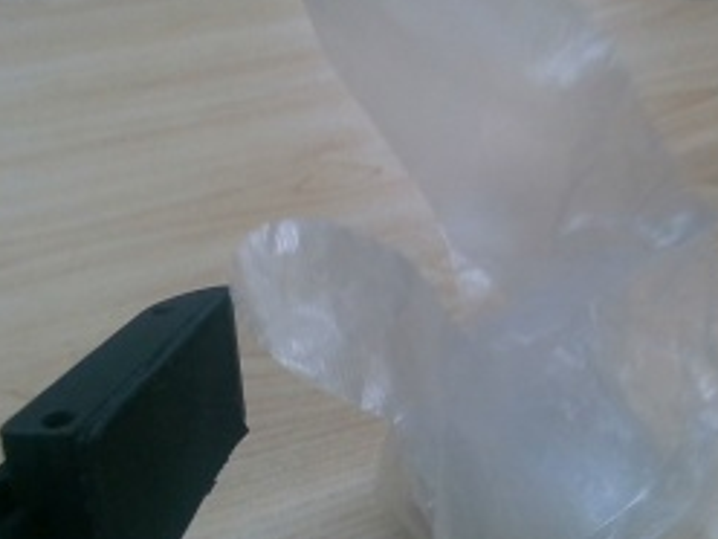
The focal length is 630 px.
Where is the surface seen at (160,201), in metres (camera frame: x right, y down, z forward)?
(-0.065, -0.023, 0.222)

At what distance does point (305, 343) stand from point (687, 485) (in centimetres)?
7.9

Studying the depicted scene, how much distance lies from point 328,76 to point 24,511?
236mm

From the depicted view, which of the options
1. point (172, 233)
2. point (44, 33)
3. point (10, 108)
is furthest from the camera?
point (44, 33)

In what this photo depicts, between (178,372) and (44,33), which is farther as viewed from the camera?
(44,33)

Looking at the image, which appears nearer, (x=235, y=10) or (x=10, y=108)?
(x=10, y=108)

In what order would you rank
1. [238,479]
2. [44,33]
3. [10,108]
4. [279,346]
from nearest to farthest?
[279,346] < [238,479] < [10,108] < [44,33]

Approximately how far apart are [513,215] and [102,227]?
0.534 feet

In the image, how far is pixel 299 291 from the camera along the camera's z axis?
92mm

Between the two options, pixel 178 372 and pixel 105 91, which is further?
pixel 105 91

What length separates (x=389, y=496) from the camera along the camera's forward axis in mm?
150

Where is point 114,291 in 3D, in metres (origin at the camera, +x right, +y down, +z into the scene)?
(-0.071, 0.007, 0.196)

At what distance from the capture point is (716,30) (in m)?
0.31

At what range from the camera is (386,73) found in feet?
0.26

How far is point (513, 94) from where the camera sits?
0.246 ft

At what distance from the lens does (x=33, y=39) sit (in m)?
0.29

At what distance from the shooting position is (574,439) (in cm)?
10.3

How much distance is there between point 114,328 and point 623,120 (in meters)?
0.15

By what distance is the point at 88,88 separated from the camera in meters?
0.27

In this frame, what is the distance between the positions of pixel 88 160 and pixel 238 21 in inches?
4.37

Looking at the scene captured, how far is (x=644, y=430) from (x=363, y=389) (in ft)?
0.18

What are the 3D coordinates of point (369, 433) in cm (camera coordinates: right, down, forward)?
(0.3, 4.2, 16.1)

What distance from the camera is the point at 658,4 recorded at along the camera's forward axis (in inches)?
12.78
